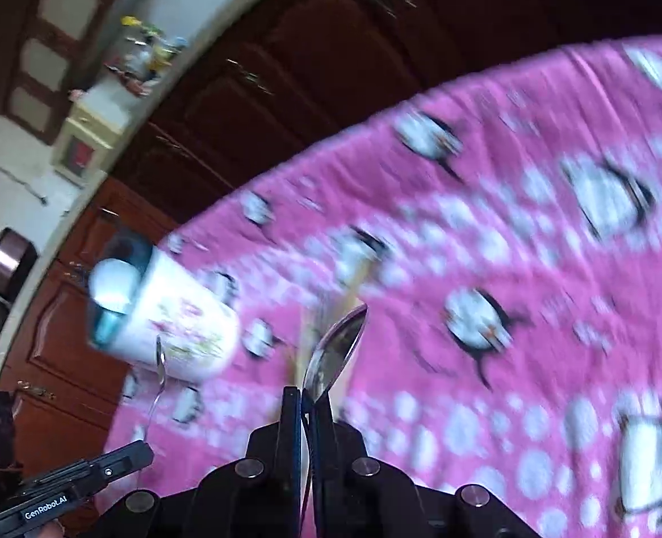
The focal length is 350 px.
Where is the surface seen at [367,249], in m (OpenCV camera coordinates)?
(0.028, -0.016, 0.275)

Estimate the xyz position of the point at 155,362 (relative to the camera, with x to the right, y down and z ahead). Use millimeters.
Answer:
(-160, 83, 282)

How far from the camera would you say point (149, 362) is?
0.924 ft

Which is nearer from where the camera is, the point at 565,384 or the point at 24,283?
the point at 565,384

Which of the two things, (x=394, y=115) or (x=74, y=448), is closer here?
(x=394, y=115)

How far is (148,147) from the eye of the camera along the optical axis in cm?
107.1

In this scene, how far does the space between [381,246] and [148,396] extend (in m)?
0.347

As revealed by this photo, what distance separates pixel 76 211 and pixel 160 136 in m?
0.448

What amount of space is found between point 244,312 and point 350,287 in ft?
0.435

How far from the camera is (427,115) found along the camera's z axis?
9.26 inches

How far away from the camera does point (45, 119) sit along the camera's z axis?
49.22 inches

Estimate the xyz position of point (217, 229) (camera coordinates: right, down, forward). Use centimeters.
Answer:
(-13.6, -5.0, 40.8)

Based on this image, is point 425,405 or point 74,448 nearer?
point 425,405

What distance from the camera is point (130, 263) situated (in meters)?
0.335

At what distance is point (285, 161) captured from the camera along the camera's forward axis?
1.085m

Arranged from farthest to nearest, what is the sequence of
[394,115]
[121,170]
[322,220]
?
[121,170] > [322,220] > [394,115]

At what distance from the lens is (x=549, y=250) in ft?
0.577

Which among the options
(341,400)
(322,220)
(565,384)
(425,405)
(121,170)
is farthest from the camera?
(121,170)

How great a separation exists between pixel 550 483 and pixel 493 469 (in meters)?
0.031

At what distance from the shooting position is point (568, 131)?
0.173 m

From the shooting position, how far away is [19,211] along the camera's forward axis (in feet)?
4.056

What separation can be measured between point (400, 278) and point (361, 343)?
0.171ft

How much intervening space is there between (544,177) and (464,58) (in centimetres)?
70.5
